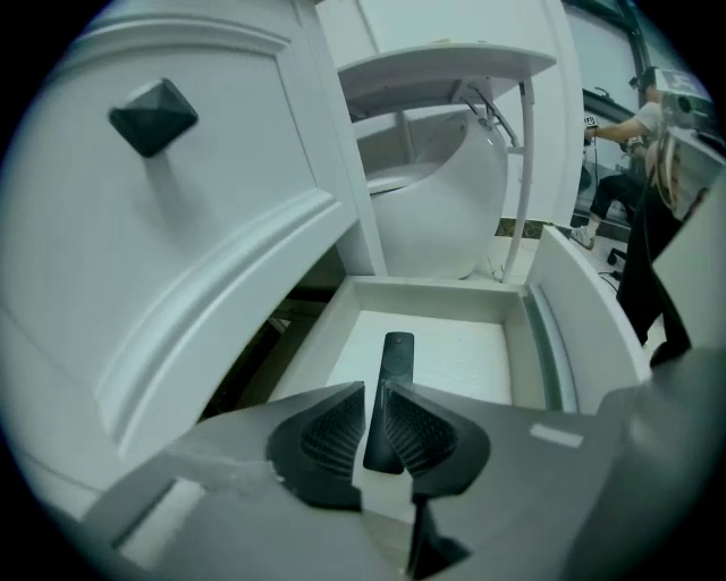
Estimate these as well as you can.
Operator: Calculate the distance from the remote located at x=396, y=361 to the surface at x=376, y=367.
[A] 1.5 centimetres
[B] 2.7 centimetres
Robot: B
Operator: What's the depth to the remote located at x=396, y=361?
[A] 28.3 centimetres
[B] 18.7 centimetres
[C] 12.4 centimetres
Robot: B
Operator: Say which is more distant from the camera: the surface at x=405, y=183 or the surface at x=336, y=334.
[A] the surface at x=336, y=334
[B] the surface at x=405, y=183
Robot: B
Operator: Quick sanity check: the surface at x=216, y=237 more than 3.5 centimetres out from the camera?
[A] No
[B] Yes
Robot: B
